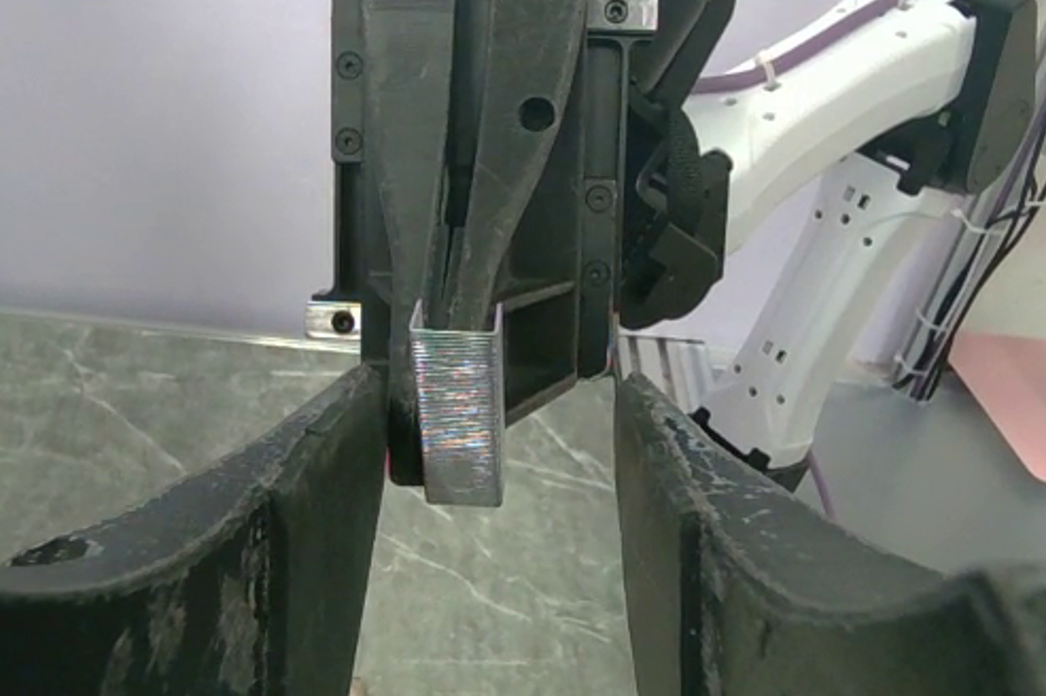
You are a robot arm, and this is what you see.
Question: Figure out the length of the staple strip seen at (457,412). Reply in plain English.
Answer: Measured end to end, the staple strip seen at (457,412) is approximately 2.8 cm.

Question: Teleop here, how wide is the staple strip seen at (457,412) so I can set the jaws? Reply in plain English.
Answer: The staple strip seen at (457,412) has a width of 1.4 cm.

